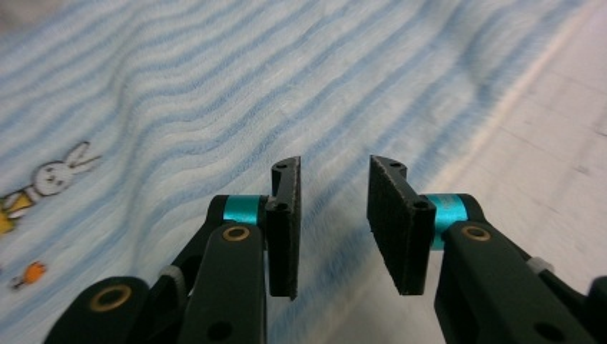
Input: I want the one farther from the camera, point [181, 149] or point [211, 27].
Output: point [211, 27]
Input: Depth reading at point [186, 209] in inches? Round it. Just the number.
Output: 5
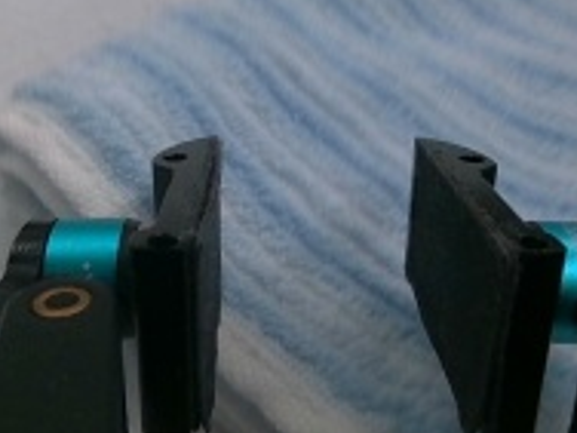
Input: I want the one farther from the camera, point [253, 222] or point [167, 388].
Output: point [253, 222]
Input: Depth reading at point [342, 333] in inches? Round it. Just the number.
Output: 4
